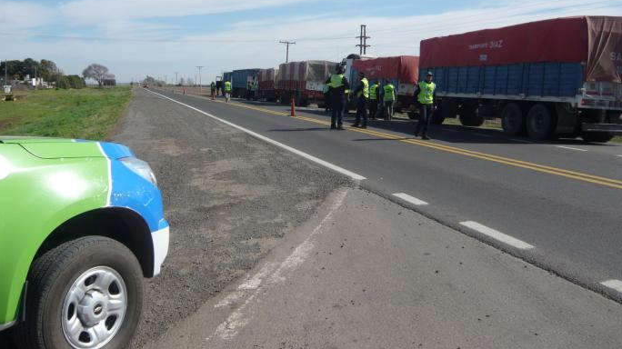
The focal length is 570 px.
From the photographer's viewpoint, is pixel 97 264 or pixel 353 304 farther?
pixel 353 304

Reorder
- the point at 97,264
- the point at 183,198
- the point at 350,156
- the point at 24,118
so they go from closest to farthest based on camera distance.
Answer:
the point at 97,264 → the point at 183,198 → the point at 350,156 → the point at 24,118

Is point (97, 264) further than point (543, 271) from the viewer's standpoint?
No

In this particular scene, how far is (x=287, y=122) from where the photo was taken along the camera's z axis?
2111 cm

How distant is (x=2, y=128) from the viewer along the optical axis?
32.5 m

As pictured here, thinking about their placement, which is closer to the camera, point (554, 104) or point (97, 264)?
point (97, 264)

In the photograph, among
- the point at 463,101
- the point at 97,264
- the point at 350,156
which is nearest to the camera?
the point at 97,264

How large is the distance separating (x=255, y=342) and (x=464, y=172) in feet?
23.1

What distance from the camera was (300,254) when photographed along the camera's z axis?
16.6 feet

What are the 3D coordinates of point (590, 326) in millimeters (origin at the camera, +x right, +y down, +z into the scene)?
(1751, 954, 3550)

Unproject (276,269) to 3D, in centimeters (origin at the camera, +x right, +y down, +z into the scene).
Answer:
(-28, 78, 464)

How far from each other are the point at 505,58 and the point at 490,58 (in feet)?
2.54

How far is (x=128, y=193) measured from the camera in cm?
318

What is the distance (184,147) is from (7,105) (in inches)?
1878

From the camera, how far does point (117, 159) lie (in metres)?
3.31

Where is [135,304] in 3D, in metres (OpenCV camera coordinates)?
(-0.99, 0.73, 3.21)

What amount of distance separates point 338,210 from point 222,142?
24.5ft

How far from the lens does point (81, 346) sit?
9.41 ft

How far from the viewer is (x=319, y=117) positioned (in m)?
25.0

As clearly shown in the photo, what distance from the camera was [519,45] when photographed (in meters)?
17.6

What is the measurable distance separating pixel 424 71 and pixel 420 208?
678 inches

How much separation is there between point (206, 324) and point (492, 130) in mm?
19096

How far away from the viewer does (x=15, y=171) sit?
263cm
